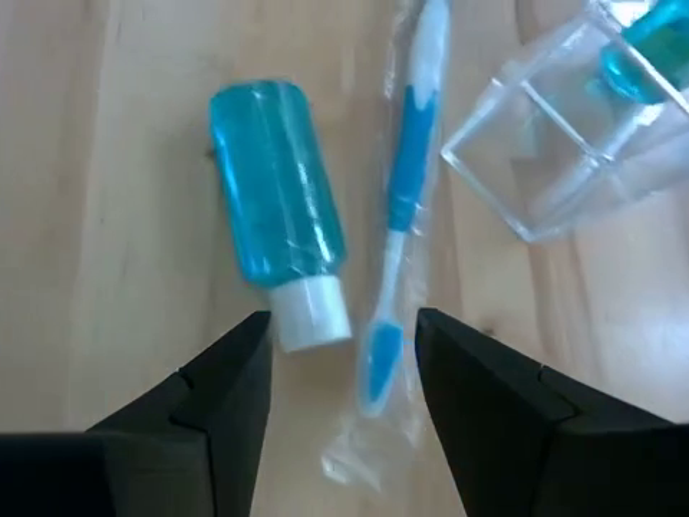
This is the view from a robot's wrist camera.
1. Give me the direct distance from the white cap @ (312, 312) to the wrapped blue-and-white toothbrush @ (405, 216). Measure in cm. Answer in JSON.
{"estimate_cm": 5.7}
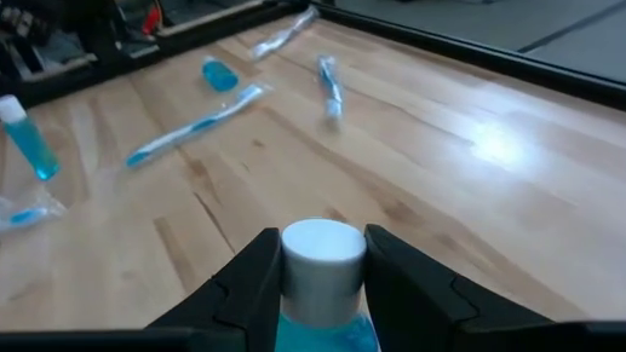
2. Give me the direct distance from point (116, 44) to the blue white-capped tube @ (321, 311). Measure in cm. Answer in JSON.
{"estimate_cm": 68.0}
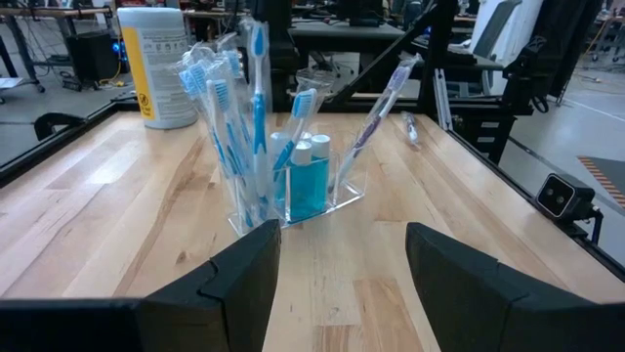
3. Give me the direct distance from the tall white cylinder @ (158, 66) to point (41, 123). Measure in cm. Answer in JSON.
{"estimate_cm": 26.9}
